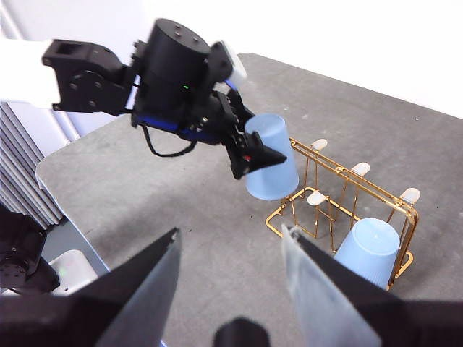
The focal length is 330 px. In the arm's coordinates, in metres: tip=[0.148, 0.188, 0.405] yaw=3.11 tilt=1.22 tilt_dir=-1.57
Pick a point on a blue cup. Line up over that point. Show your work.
Blue cup: at (367, 252)
Going straight down, the gripper lands: below the picture
Offset right in the picture ≈ 0.136 m
Offset up in the picture ≈ 0.148 m
Picture right, in the arm's axes = (cos(yaw), sin(yaw)) = (cos(3.11), sin(3.11)) = (-1.000, 0.032)
Picture up, in the arm's axes = (-sin(yaw), cos(yaw)) = (-0.032, -1.000)
Move = offset right * picture right + offset up * picture up = 0.136 * (-1.000, 0.032) + 0.148 * (-0.032, -1.000) = (-0.141, -0.144) m
Target = tip + move = (0.148, 0.188) + (-0.141, -0.144) = (0.007, 0.044) m
Length of the move = sqrt((-0.141)^2 + (-0.144)^2) = 0.202 m
Lined up before the move (within 0.02 m)? 0.202 >= 0.02, so no
